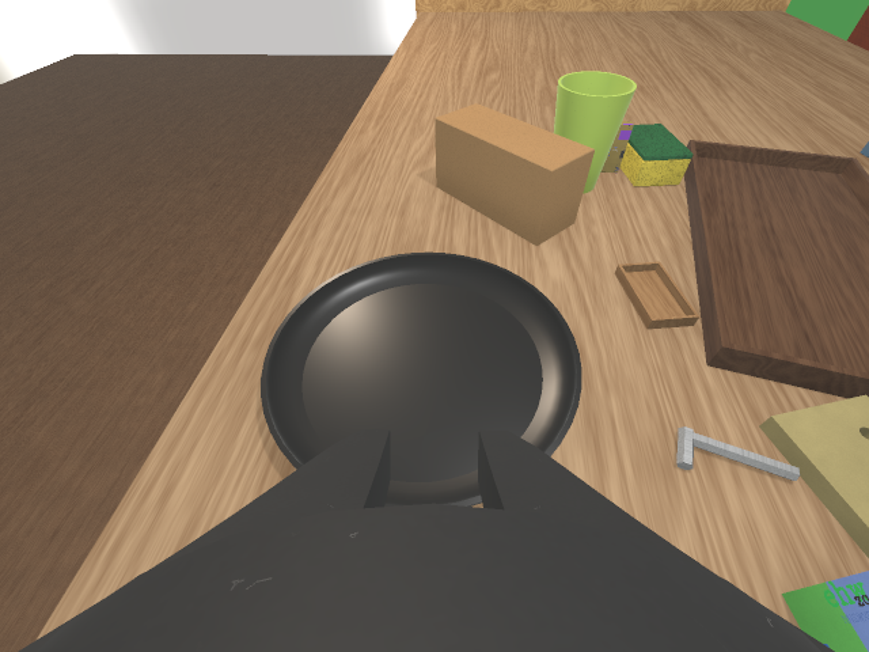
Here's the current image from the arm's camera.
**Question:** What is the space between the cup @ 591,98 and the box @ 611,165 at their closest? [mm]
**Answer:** 15 millimetres

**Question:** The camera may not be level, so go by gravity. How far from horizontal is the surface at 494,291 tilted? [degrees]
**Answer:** 25°

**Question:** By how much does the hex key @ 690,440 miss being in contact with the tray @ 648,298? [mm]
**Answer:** 95 millimetres

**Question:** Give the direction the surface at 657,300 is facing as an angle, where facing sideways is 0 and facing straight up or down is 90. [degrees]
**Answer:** 90°

